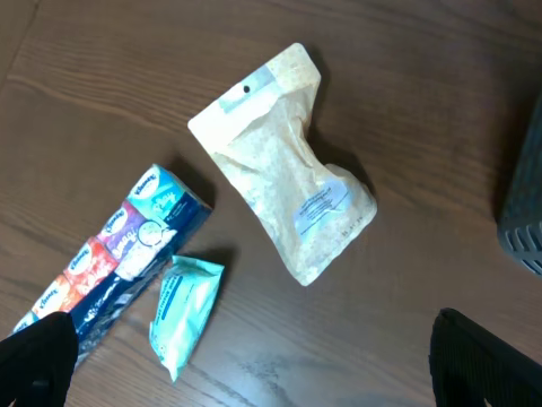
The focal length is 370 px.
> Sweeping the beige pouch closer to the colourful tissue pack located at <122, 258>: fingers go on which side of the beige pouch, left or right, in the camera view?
Right.
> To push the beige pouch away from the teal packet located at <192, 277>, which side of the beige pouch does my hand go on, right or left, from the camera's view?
Left.
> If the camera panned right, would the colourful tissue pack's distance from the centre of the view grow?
Yes.
